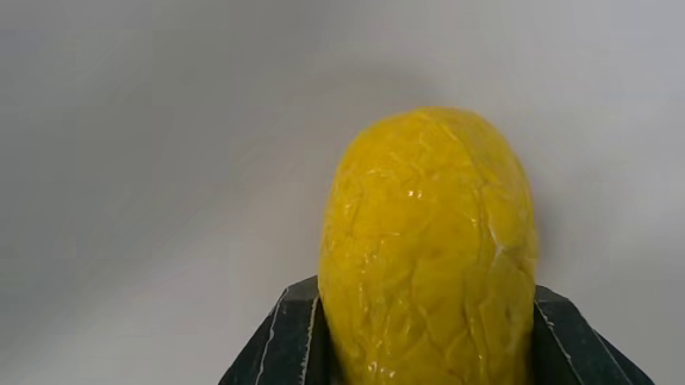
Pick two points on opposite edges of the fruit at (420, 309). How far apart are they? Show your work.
Real span ≈ 3.1 cm
Endpoints: (324, 307), (531, 313)
Span in the image = √((531 - 324)² + (313 - 307)²) = 207 px
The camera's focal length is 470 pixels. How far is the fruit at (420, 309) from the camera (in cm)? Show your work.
Depth = focal length · real span / span in the image = 470 · 3.1 / 207 = 7.0 cm
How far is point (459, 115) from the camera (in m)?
0.077
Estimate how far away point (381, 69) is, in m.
0.113
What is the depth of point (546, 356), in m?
0.068
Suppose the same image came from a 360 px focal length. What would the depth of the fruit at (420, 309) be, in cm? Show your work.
Depth = focal length · real span / span in the image = 360 · 3.1 / 207 = 5.4 cm
